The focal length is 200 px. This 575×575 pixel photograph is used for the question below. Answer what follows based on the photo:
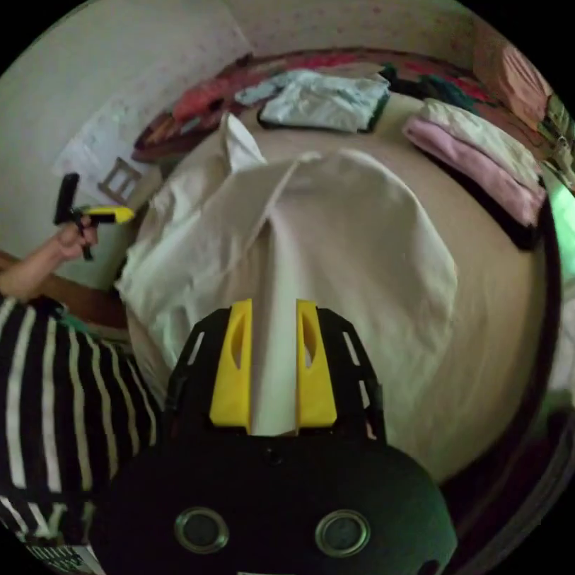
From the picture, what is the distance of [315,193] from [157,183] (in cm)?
181.2

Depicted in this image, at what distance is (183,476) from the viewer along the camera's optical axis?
0.107 feet

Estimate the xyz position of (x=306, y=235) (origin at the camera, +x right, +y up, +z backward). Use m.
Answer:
(0.034, 0.092, -0.347)

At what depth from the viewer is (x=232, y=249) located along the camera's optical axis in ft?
1.271

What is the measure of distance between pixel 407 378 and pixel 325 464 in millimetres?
256

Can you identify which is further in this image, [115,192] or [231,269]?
[115,192]

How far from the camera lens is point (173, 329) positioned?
0.364 m

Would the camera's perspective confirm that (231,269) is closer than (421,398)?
No

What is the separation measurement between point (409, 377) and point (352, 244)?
0.217 m

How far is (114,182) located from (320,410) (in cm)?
264.7

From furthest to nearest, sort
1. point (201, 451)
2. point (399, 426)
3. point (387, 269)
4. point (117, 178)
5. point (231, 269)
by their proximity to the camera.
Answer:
point (117, 178) → point (231, 269) → point (387, 269) → point (399, 426) → point (201, 451)

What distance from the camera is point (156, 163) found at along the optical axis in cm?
157.3

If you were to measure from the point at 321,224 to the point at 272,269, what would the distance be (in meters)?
0.120

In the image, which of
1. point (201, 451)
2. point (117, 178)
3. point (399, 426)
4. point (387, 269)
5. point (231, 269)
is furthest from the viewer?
point (117, 178)

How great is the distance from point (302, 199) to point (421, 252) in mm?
235

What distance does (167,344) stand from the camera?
0.357m

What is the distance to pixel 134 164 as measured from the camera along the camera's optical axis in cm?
156.3

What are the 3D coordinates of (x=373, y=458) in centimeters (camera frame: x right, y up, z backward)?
(2.6, -4.7, -4.0)

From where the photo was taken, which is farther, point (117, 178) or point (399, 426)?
point (117, 178)

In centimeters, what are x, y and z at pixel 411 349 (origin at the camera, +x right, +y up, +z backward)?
(17.4, -8.1, -24.0)

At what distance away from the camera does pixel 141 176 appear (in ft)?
5.486

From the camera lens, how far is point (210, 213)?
1.462 ft

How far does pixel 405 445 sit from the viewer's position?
0.647 ft
